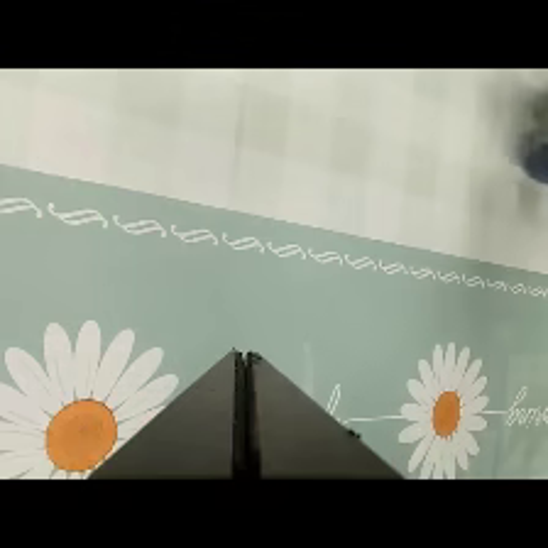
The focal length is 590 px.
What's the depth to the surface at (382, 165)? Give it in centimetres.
42.9
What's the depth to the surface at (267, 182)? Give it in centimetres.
36.8
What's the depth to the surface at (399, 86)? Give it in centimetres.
43.4
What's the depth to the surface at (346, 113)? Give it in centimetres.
40.5
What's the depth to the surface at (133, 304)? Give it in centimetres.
31.9
